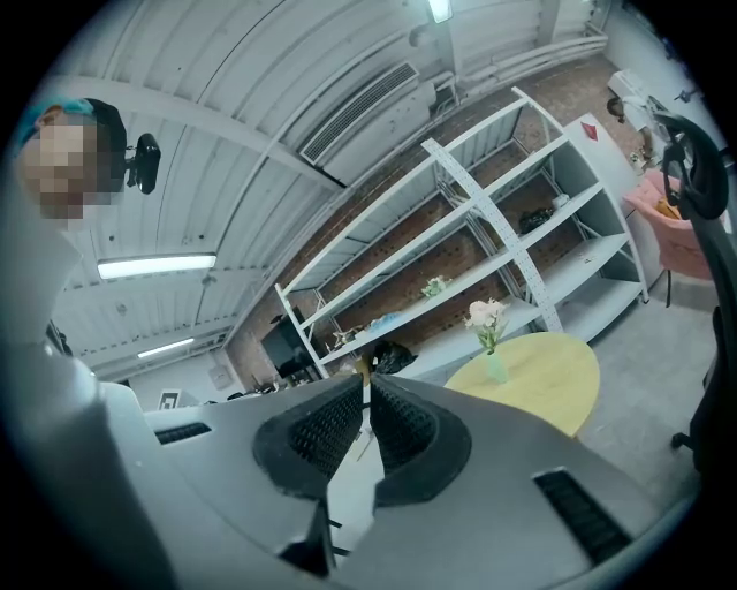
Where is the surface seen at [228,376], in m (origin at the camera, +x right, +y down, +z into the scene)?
(-4.281, 2.555, 4.150)

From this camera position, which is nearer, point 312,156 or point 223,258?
point 312,156

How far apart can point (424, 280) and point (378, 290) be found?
54.5 cm

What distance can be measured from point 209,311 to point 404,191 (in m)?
4.286

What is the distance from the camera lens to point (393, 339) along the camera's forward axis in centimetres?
204.4

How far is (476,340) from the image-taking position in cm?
114.4

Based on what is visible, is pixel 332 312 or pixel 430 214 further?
pixel 332 312

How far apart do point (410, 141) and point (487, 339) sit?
204.4 centimetres

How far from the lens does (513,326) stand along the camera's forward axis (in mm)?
959

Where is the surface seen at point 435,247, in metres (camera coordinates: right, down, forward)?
(0.692, -0.470, 1.715)

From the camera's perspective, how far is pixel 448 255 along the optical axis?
65.90 inches

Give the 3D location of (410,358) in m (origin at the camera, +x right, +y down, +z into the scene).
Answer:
(0.367, 0.592, 1.471)

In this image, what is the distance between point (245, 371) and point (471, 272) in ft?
18.105

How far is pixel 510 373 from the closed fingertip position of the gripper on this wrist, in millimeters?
694

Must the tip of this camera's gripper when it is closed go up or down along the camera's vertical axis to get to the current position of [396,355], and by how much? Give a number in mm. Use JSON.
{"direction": "down", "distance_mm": 492}

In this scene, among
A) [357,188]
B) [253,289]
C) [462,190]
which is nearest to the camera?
[462,190]

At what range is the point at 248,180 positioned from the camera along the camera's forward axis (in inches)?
45.80

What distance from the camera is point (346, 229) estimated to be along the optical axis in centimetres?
137.6

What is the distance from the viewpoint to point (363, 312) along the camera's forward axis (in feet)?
7.080

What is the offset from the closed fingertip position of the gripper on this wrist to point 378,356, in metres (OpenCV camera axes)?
(0.090, 0.537, 1.434)

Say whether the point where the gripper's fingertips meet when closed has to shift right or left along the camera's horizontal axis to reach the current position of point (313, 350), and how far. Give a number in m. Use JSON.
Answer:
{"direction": "left", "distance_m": 0.583}

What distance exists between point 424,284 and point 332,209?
57.06 inches

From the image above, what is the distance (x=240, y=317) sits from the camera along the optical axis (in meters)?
3.405

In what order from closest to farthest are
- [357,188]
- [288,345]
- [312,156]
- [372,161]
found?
[312,156], [372,161], [357,188], [288,345]

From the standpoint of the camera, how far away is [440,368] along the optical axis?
117.6 centimetres

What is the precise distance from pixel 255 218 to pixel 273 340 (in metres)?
1.712

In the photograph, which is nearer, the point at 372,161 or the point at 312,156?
the point at 312,156
